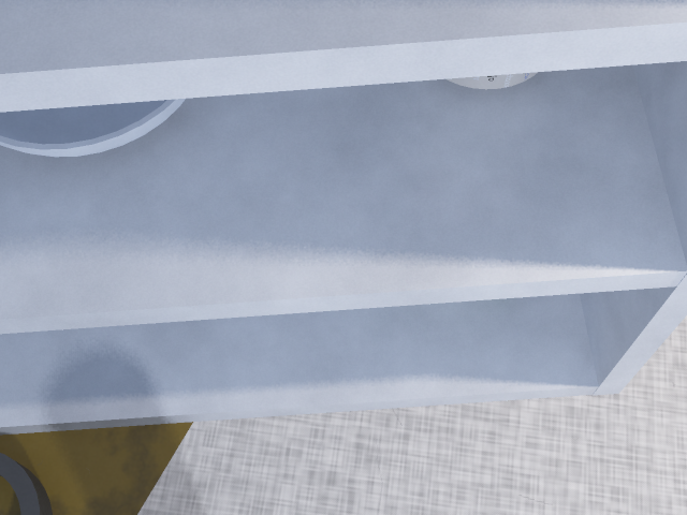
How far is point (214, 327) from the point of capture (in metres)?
0.567

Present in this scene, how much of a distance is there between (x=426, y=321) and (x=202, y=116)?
8.42 inches

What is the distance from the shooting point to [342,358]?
555 mm

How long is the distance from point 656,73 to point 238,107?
20.5cm

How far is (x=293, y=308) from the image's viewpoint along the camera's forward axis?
400mm

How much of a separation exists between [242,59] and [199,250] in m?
0.176

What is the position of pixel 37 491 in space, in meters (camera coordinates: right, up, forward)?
(-0.187, -0.143, 0.518)

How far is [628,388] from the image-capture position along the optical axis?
0.560 metres

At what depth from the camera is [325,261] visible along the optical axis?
398mm

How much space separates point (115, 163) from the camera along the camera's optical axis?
42.5 centimetres

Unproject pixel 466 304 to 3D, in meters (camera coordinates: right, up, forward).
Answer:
(0.081, -0.031, 0.570)

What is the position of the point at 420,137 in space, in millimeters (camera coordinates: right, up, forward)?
(38, 60, 427)

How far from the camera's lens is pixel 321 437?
0.551 metres

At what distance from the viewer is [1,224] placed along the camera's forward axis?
1.350 feet

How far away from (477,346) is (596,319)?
0.249 feet

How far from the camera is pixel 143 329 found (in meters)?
0.568
